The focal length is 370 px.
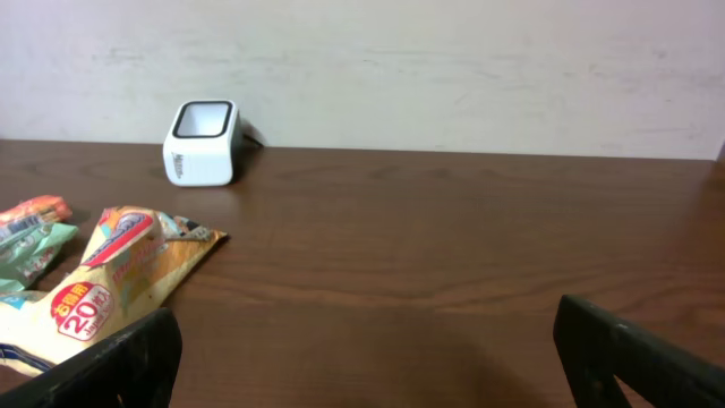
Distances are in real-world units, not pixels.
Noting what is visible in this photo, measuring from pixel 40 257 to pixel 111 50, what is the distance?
1.181ft

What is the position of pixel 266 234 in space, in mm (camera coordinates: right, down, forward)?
(-102, 35, 408)

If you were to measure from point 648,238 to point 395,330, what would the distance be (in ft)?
1.051

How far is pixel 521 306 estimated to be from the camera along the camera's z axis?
31.9 centimetres

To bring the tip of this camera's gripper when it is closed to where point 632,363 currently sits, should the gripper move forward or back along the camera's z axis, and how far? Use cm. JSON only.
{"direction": "back", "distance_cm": 2.7}

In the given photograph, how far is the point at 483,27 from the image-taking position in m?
0.510

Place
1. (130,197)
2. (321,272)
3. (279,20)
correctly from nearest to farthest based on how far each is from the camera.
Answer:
(321,272), (130,197), (279,20)

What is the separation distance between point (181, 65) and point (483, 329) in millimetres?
549

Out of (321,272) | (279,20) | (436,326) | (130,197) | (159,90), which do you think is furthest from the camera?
(159,90)

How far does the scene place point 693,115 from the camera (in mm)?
554

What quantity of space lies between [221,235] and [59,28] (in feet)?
1.460

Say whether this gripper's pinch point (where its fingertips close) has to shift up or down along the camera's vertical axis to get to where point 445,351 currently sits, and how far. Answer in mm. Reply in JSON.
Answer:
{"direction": "down", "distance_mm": 79}

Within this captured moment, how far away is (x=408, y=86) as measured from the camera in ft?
1.821

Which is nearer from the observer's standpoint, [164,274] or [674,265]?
[164,274]

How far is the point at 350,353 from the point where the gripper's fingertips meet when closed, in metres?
0.200

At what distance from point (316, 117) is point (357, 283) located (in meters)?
0.331

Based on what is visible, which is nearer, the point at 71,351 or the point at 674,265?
the point at 71,351

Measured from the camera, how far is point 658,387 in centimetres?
6.3

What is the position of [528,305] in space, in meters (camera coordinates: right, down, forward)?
(0.148, 0.090, 0.321)

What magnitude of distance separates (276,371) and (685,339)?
32.1cm

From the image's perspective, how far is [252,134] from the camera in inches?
23.96

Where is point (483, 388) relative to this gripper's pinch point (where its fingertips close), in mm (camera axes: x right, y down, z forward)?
(86, 94, 159)

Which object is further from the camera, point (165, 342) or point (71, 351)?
point (71, 351)

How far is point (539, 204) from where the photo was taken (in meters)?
0.466

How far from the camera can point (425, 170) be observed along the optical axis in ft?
1.792

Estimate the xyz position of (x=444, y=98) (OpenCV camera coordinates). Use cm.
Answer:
(13.1, -16.0, 56.1)

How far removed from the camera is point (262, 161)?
1.864 feet
